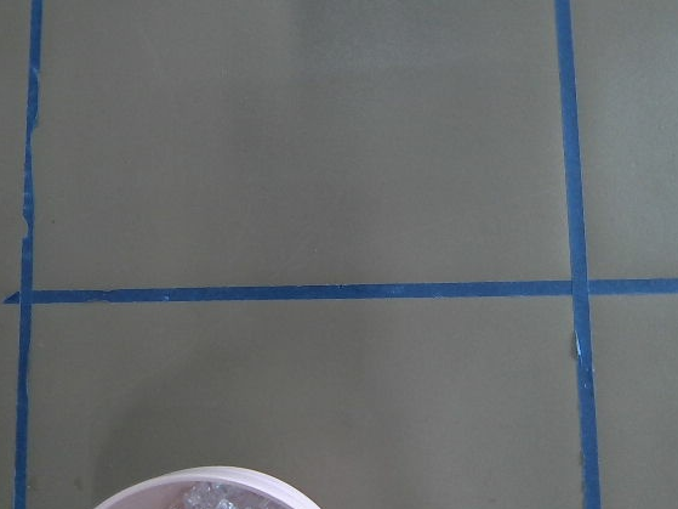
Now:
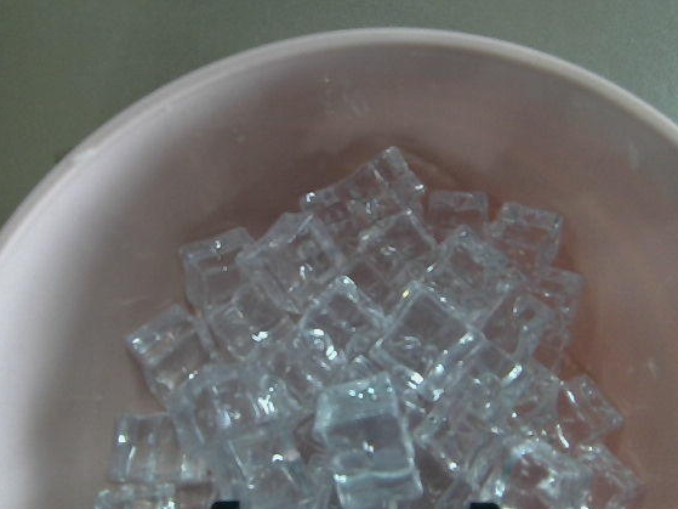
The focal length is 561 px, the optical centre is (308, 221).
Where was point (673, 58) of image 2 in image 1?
[378, 347]
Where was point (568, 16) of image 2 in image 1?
[313, 339]
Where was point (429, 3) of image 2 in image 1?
[237, 353]
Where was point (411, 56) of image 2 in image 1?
[166, 484]
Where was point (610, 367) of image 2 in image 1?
out of view
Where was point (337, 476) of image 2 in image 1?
out of view
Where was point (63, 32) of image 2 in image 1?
[62, 417]
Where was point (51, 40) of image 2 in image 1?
[57, 423]
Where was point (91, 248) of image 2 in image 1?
out of view
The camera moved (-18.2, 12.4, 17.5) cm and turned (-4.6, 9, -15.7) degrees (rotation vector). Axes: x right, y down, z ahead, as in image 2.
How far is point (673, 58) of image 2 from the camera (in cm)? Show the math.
Same point in image 1: (378, 347)
Lens distortion: small
With the camera's turn undone = (378, 347) rotated by (4.6, -9, 15.7) degrees = (260, 303)
Disparity in x = 260 - 673 = -413 px
Pixels from centre = 260 - 308 = -48 px
Depth = (focal length * move right - pixels from centre * move ahead) / disparity = (561 * (-18.2) - (-48) * 17.5) / (-413) = (-10210.2 - (-840)) / (-413) = -9370.2 / (-413) = 22.7 cm
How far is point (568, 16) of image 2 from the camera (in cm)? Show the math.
Same point in image 1: (313, 339)
Lens distortion: small
With the camera's turn undone = (313, 339) rotated by (4.6, -9, 15.7) degrees = (200, 279)
Disparity in x = 200 - 568 = -368 px
Pixels from centre = 200 - 308 = -108 px
Depth = (focal length * move right - pixels from centre * move ahead) / disparity = (561 * (-18.2) - (-108) * 17.5) / (-368) = (-10210.2 - (-1890)) / (-368) = -8320.2 / (-368) = 22.6 cm
